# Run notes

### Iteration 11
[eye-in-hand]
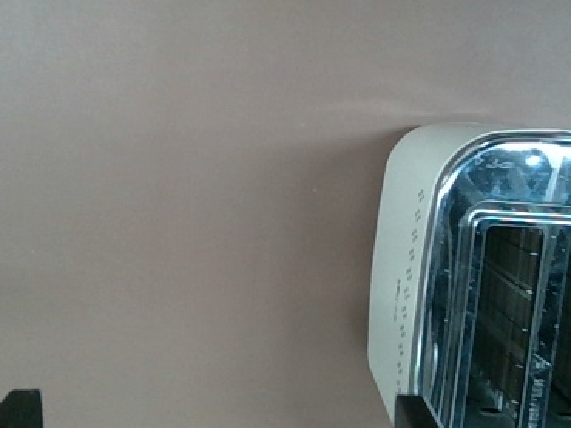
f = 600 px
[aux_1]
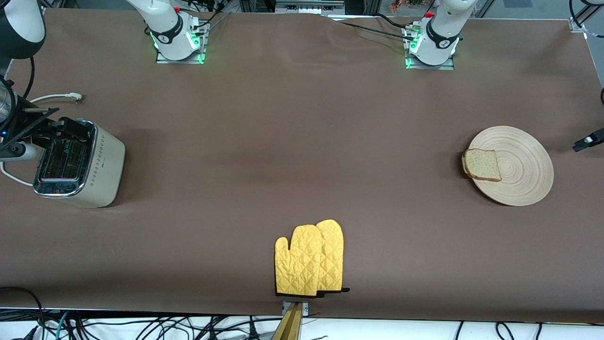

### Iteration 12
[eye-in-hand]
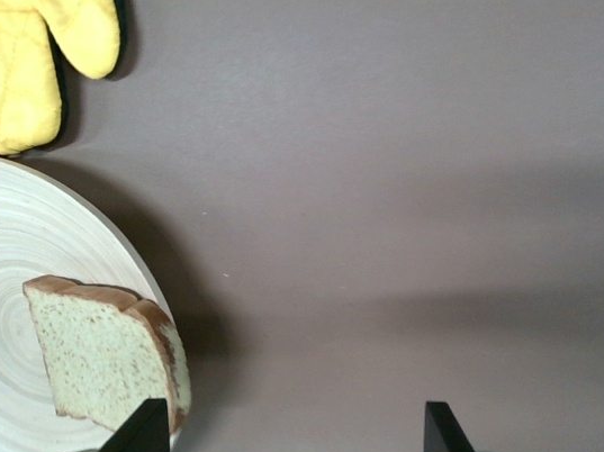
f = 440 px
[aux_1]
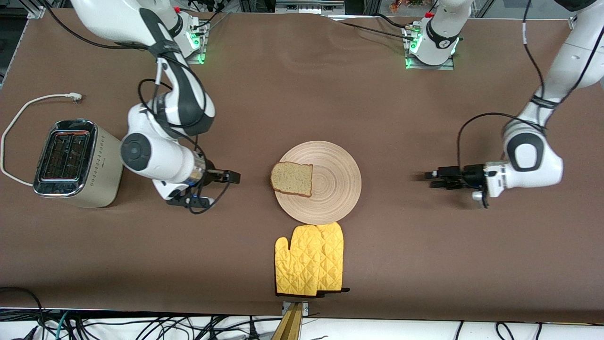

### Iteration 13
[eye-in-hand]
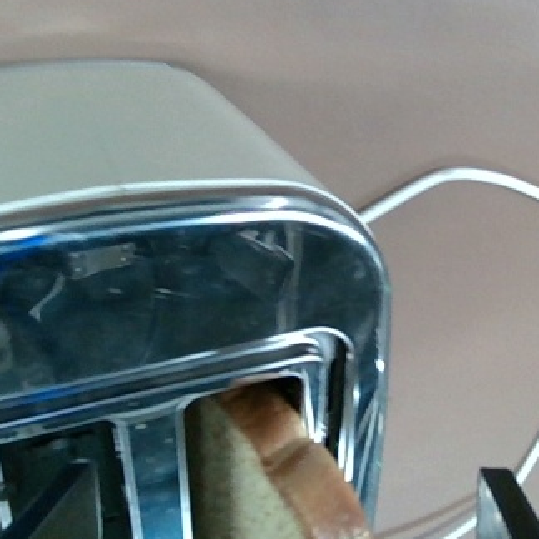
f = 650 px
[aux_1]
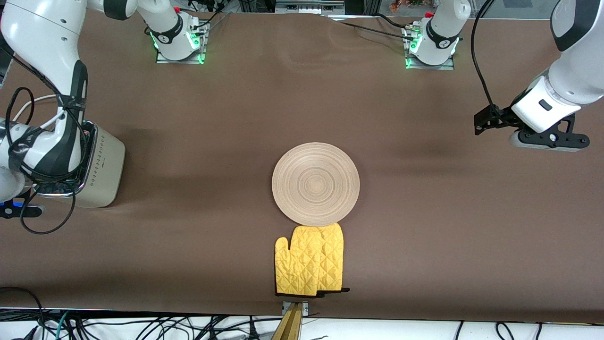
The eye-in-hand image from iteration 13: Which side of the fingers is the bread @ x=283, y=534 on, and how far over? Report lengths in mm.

Maybe 4 millimeters left.

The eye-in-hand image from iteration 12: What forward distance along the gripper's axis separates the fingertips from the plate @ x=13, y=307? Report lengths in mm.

Looks like 197 millimeters.

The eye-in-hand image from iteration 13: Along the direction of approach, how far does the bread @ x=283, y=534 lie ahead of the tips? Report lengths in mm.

Roughly 14 millimeters.

